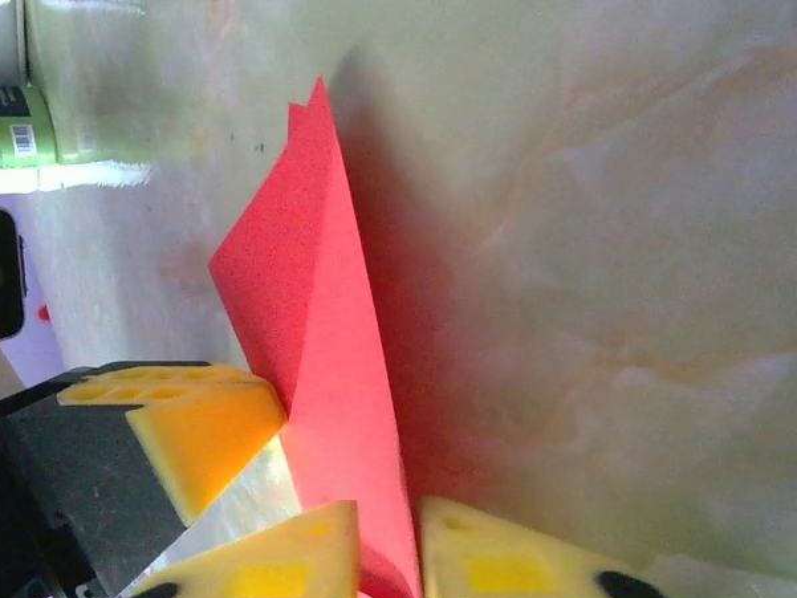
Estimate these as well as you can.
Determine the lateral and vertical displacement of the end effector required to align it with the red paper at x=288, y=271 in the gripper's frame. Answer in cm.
left by 2.4 / up by 2.9
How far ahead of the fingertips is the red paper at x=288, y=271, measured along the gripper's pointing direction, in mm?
53
